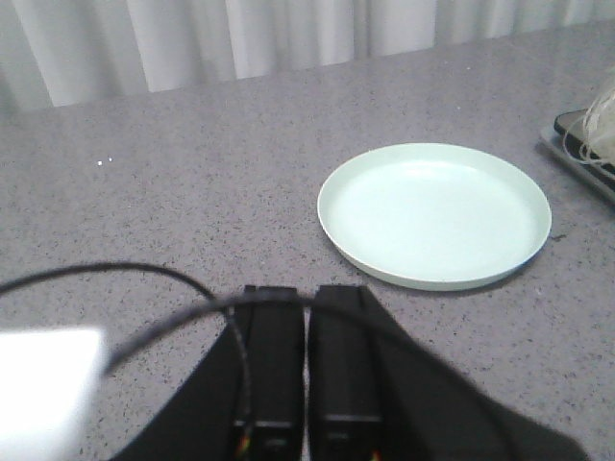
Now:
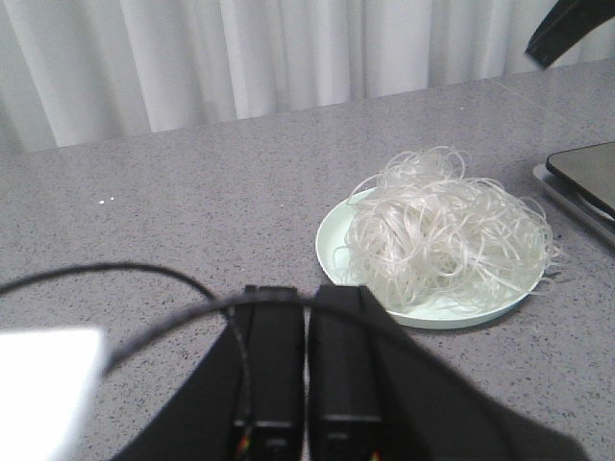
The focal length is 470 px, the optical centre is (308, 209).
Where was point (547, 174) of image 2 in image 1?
[554, 135]
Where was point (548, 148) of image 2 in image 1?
[556, 109]
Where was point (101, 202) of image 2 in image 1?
[99, 163]
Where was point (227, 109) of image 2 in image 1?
[226, 69]
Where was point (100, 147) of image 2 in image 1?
[97, 107]
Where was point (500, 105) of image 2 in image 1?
[508, 65]
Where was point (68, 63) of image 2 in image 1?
[61, 19]
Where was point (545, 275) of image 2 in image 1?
[549, 238]
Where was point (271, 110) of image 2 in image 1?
[272, 70]
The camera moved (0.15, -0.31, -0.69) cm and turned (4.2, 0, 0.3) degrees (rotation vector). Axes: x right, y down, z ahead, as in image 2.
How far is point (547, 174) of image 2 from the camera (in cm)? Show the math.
Same point in image 1: (554, 135)
Lens distortion: small
With the camera's turn undone = (554, 135) rotated by (-4.2, 0, -0.3) degrees = (552, 169)
Shift in x = 552 - 547 = 5 px, too small to triangulate
Depth by eye: about 45.9 cm
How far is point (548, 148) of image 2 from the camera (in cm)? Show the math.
Same point in image 1: (556, 109)
Lens distortion: small
With the camera's turn undone = (556, 109) rotated by (-4.2, 0, -0.3) degrees = (552, 143)
Shift in y = 143 - 148 = -5 px, too small to triangulate
Depth by eye: about 54.8 cm
